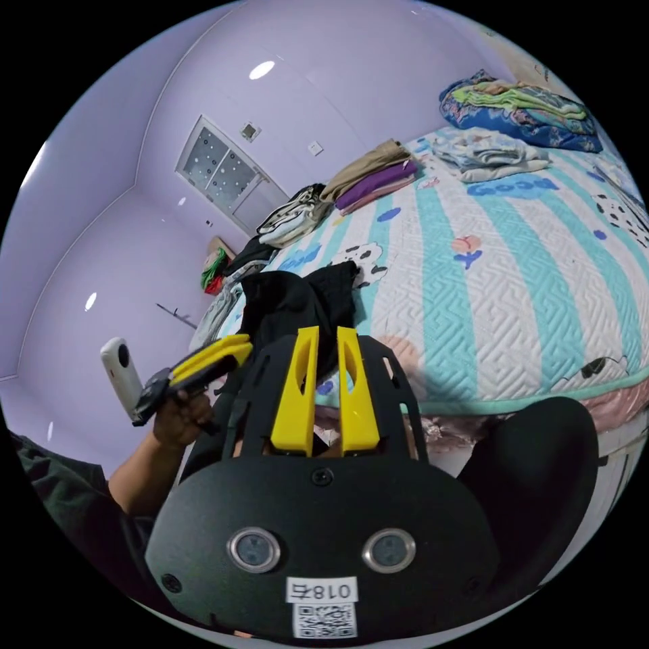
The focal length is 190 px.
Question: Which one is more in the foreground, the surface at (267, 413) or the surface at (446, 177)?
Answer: surface at (267, 413)

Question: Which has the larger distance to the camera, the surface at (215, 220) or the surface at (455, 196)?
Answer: surface at (215, 220)

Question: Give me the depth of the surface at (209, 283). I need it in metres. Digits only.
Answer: 2.47

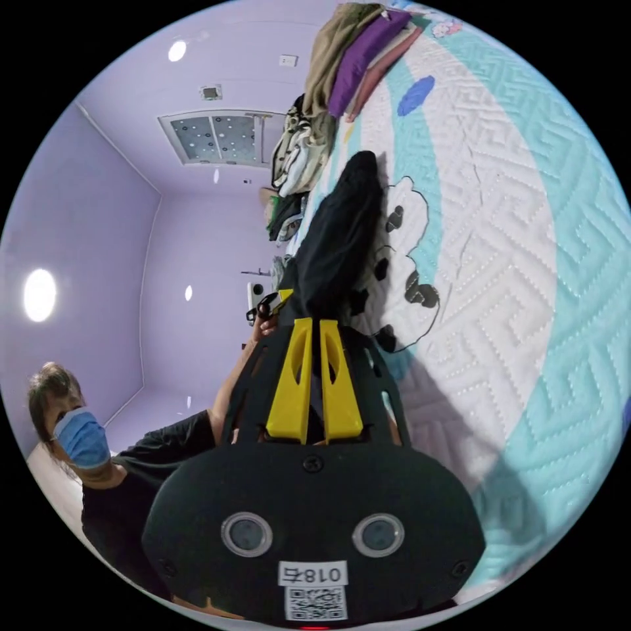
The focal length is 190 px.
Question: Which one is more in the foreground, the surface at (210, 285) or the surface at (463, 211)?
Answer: surface at (463, 211)

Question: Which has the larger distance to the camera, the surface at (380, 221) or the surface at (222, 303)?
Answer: surface at (222, 303)

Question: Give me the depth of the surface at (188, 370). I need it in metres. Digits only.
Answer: 2.76

